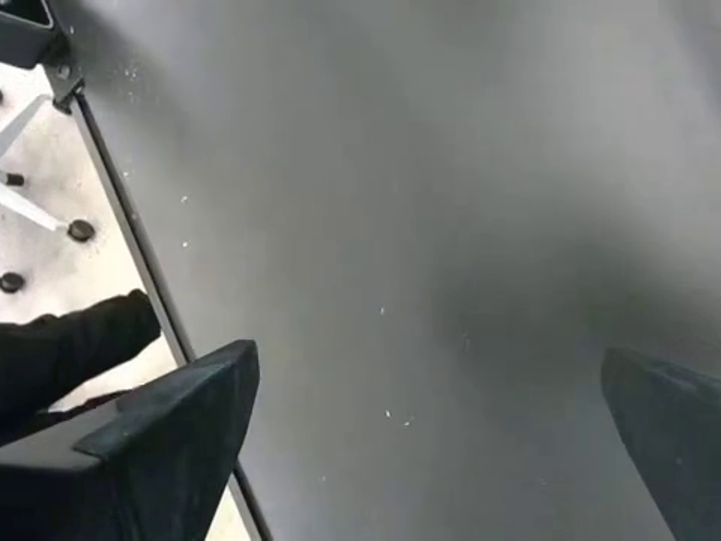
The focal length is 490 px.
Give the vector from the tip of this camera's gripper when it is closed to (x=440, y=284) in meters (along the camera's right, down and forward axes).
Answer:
(0.012, -0.014, 0.062)

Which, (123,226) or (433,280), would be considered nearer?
(433,280)

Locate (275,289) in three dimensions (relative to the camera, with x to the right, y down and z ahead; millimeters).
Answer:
(-34, 8, 201)

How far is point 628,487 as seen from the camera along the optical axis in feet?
0.478

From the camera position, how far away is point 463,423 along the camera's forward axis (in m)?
0.169

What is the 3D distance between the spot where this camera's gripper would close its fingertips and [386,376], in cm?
7.5

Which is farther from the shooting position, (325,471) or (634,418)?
(325,471)

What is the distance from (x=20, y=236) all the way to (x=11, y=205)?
148 mm

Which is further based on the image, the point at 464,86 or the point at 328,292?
the point at 328,292

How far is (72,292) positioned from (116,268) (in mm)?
214

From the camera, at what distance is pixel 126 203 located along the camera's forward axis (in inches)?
9.36

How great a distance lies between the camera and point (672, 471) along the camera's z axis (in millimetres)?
81

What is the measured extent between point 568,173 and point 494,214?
26mm

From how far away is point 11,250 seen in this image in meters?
1.652

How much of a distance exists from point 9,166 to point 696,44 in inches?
77.49

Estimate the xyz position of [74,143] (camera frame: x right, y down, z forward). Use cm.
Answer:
(-85.3, -37.9, 149.4)

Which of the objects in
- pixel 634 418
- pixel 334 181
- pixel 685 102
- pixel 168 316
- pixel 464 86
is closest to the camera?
pixel 634 418

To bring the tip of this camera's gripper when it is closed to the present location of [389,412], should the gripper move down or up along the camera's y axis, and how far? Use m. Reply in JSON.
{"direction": "down", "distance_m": 0.034}

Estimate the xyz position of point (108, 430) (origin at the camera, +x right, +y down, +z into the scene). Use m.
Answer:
(-0.034, 0.021, 0.066)

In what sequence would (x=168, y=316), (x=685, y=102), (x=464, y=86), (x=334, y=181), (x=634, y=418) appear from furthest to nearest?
(x=168, y=316) → (x=334, y=181) → (x=464, y=86) → (x=685, y=102) → (x=634, y=418)

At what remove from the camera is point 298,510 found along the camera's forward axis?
201mm

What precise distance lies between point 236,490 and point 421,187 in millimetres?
153

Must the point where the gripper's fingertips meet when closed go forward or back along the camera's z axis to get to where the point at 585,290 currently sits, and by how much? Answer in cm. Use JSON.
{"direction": "forward", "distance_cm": 4.1}

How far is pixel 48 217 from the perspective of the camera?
150.1 centimetres

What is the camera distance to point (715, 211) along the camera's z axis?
13.3cm

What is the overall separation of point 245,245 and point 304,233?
2.9 cm

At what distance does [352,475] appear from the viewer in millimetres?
189
